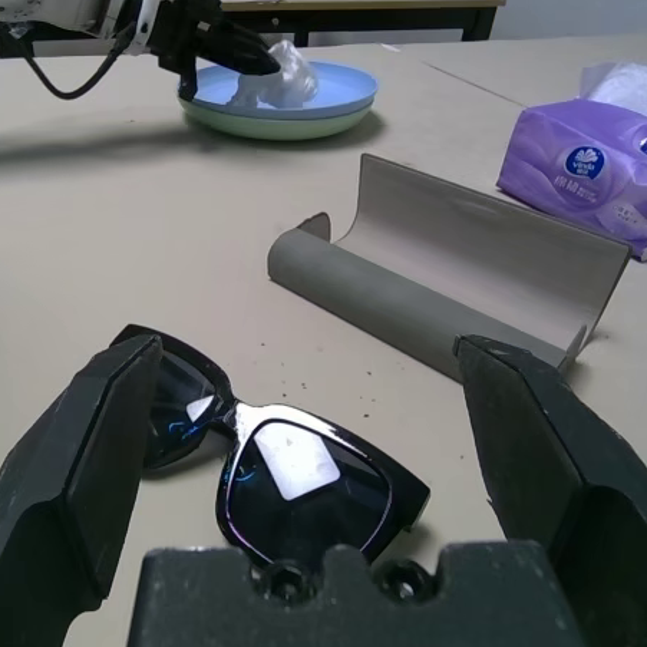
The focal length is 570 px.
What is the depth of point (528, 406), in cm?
9.3
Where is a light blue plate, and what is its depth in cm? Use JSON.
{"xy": [337, 86], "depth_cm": 57.3}
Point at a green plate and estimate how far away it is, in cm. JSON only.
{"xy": [271, 129], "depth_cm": 46.5}
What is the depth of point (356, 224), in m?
0.353
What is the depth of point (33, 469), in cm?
8.2
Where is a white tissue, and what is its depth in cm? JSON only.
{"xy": [290, 86], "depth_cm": 47.0}
